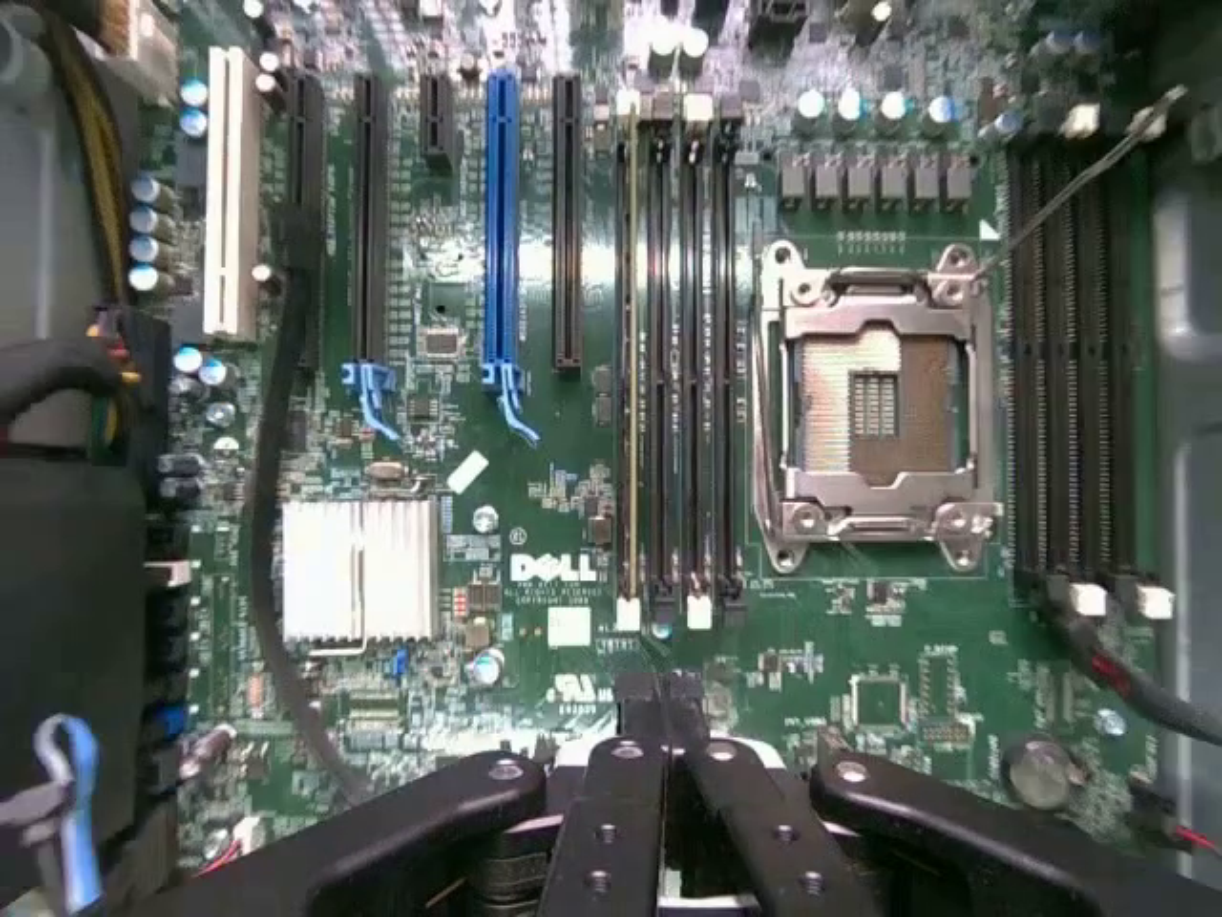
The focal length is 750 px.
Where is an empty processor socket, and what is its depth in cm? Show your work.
Pixel: (879, 402)
Opposite edges: (873, 269), (876, 542)
Size in the image = √((876 − 873)² + (542 − 269)²) = 273 px
Actual size ≈ 8.4 cm
Distance from the camera = focal length × actual size / size in the image = 750 × 8.4 / 273 = 23.1 cm
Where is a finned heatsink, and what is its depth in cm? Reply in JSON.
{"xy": [358, 570], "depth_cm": 22.6}
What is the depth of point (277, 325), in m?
0.219
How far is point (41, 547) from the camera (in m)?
0.170
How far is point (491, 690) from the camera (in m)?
0.231
